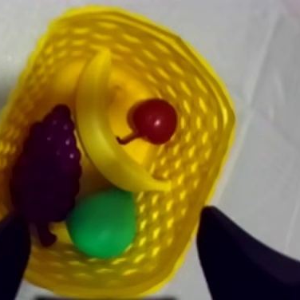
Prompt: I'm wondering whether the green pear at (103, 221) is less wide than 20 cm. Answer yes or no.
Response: Yes.

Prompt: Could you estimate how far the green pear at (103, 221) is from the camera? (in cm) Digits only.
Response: 26.5

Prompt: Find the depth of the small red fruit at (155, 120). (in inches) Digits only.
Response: 11.7

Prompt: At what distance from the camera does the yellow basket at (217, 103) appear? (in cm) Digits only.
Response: 26.5

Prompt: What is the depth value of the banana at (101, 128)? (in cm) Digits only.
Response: 28.8

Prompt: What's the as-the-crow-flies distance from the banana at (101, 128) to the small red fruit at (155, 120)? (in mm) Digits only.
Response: 53

